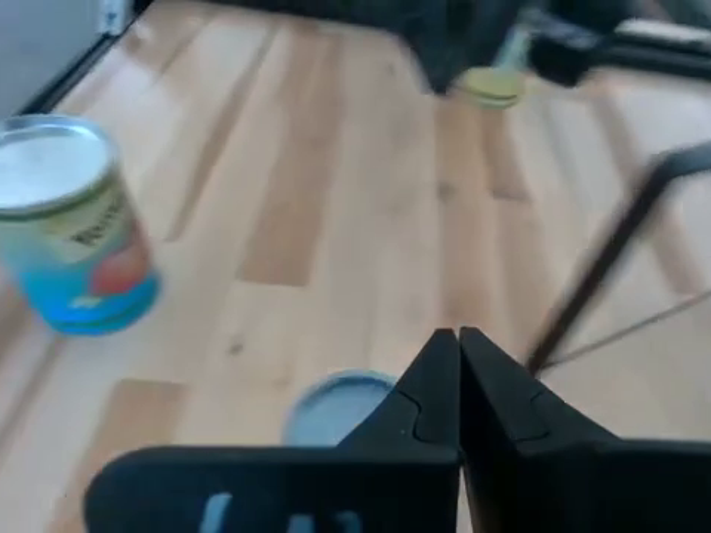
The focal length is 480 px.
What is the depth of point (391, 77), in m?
0.505
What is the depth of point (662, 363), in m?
0.246
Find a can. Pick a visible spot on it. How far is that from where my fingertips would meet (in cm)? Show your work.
Where the fingertips would meet: pixel (450, 353), depth ≈ 10.9 cm
Can: pixel (34, 182), depth ≈ 20.8 cm
Ahead = object depth - fingertip depth = 20.8 - 10.9 = 9.9 cm
Right of the fingertips ≈ -17.2 cm
Down from the fingertips ≈ -5.7 cm
Total distance = √(ahead² + right² + down²) = √(9.9² + (-17.2)² + (-5.7)²) = 20.6 cm
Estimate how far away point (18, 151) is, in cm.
22.0
